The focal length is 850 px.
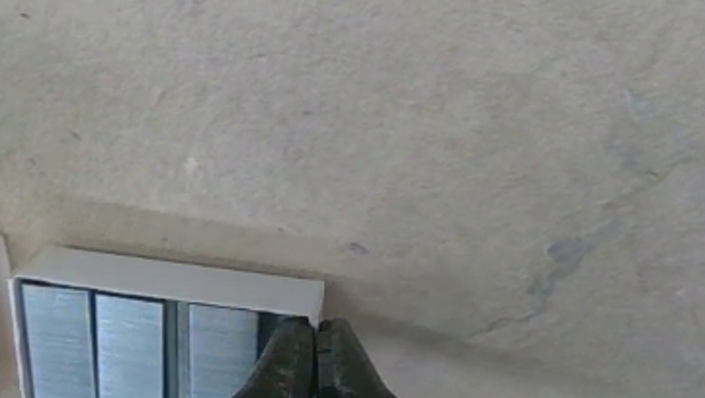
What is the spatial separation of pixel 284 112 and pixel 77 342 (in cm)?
5.6

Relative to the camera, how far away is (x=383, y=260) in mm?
153

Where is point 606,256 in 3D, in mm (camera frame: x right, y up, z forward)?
(43, -10, 147)

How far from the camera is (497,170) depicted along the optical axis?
5.68 inches

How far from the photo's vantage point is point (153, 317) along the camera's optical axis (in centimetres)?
14.6

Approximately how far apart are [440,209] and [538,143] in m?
0.020

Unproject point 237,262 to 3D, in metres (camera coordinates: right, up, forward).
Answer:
(-0.022, -0.012, 0.158)

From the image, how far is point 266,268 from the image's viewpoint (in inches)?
6.22

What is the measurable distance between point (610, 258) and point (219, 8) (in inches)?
3.09

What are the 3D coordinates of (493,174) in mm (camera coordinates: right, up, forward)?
(24, 4, 145)

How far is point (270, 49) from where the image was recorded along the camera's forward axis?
0.143 metres

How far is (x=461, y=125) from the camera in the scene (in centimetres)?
14.2

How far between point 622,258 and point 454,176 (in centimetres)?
3.2

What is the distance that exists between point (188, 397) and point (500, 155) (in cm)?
7.2

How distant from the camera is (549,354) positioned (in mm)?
155

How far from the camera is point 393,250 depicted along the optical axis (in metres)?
0.152

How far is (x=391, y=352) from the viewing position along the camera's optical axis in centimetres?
16.0

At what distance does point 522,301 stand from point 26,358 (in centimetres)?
9.1
